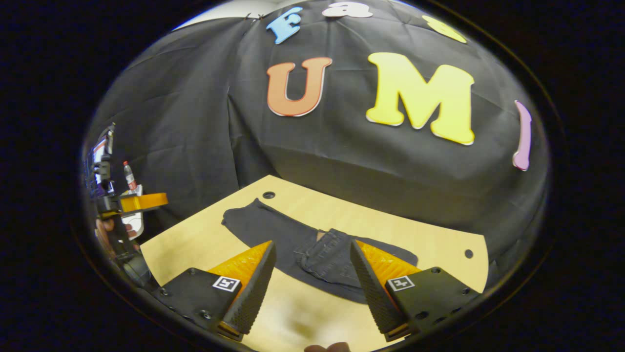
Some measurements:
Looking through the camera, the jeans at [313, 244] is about 0.378 metres away.
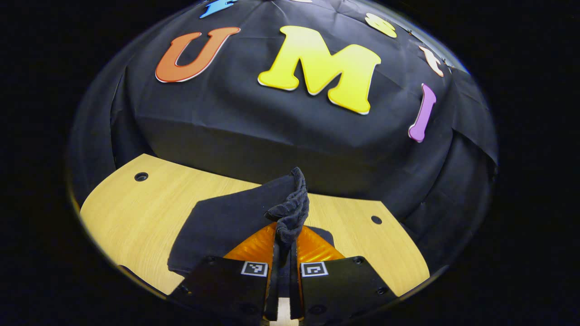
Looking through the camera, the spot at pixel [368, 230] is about 0.397 metres away.
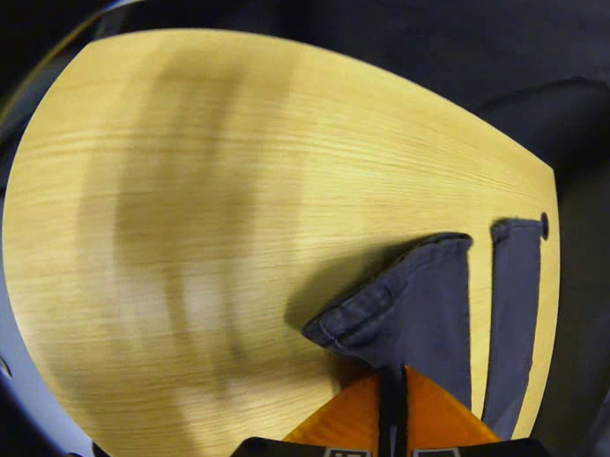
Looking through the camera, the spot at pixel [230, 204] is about 0.147 metres away.
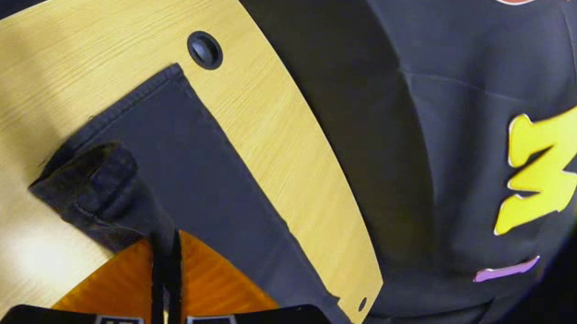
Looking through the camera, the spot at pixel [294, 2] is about 0.421 metres away.
